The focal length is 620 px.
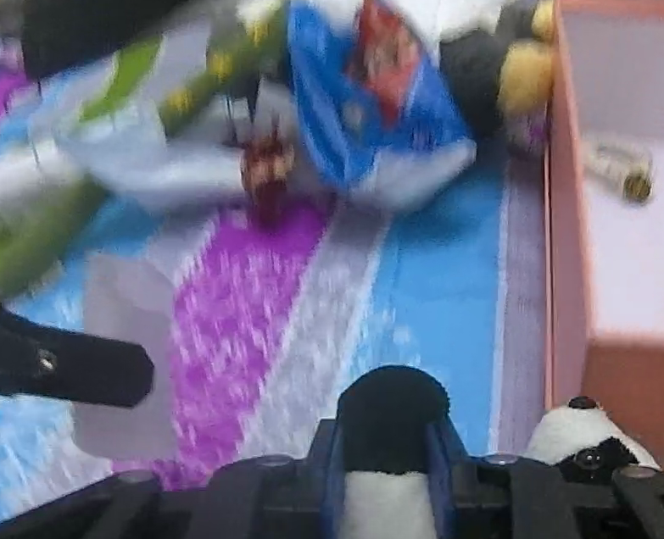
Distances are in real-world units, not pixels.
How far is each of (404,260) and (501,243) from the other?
0.06 m

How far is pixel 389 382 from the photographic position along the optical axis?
5.64 inches

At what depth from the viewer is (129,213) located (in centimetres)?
45.6

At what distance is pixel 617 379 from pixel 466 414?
0.13 metres

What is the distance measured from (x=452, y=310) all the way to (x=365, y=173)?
9.8 centimetres

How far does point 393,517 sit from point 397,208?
0.29m

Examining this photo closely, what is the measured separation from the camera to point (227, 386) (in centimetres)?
32.2

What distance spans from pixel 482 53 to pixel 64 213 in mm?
301

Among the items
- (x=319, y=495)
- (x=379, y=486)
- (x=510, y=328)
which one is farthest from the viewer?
(x=510, y=328)

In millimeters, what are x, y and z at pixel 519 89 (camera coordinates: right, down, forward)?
(117, -115, 376)

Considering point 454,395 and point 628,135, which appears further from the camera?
point 628,135

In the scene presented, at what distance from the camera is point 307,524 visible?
87mm

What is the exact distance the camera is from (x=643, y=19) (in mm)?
388

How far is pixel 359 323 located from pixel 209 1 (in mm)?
514

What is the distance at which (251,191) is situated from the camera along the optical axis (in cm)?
41.3

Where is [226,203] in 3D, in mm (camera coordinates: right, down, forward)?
(-76, -48, 451)

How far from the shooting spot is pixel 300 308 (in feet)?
1.18

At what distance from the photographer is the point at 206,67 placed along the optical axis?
43.5cm

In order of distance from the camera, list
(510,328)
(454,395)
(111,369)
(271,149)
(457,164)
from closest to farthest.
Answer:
(111,369) < (454,395) < (510,328) < (457,164) < (271,149)

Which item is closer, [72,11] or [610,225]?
[610,225]

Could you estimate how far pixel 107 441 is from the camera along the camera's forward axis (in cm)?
18.1

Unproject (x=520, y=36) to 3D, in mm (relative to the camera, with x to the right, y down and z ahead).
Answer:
(136, -173, 428)

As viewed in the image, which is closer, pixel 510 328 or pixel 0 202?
pixel 510 328
